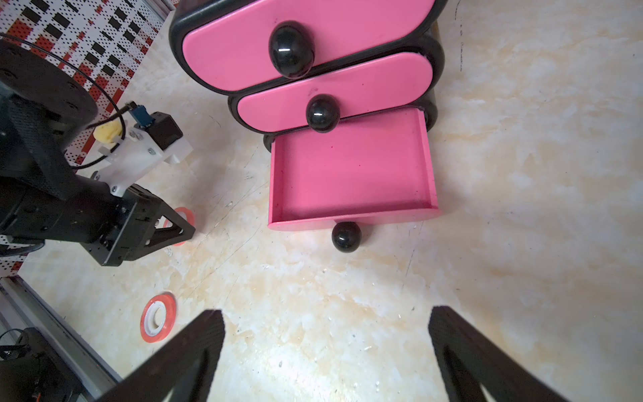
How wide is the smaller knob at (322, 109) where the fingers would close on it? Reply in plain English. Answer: To grasp the smaller knob at (322, 109), the gripper must open about 1.2 in.
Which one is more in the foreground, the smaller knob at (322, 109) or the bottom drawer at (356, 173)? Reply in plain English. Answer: Weighing the smaller knob at (322, 109) against the bottom drawer at (356, 173) for camera distance, the nearer is the smaller knob.
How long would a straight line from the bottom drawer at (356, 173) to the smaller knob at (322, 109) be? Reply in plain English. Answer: The estimated distance from the smaller knob at (322, 109) to the bottom drawer at (356, 173) is 3.7 in.
